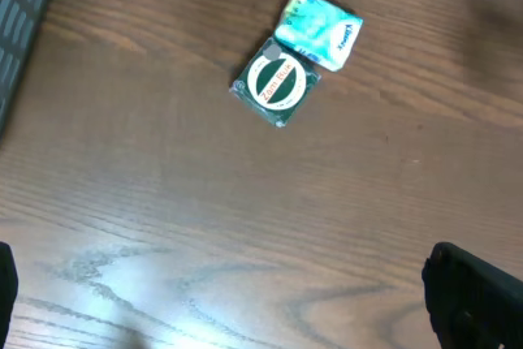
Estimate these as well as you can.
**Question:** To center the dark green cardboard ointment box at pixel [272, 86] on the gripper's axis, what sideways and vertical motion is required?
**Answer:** Move 5.3 cm right and 7.6 cm down.

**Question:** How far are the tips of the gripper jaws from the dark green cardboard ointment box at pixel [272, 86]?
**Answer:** Something like 31.6 cm.

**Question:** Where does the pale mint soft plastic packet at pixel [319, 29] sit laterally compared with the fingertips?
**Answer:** Should be 9.8 cm right.

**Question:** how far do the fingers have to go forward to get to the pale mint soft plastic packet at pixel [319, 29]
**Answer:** It's 32.7 cm.

